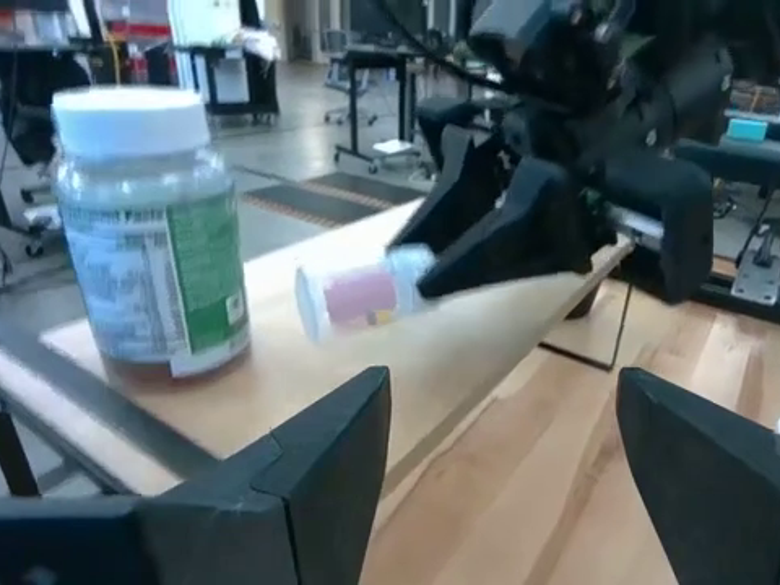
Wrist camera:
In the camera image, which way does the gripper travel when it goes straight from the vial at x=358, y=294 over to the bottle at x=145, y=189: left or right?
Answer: left
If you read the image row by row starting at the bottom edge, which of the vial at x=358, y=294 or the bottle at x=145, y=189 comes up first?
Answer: the vial
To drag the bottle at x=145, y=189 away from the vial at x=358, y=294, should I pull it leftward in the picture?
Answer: yes
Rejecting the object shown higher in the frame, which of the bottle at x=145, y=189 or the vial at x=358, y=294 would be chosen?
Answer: the vial
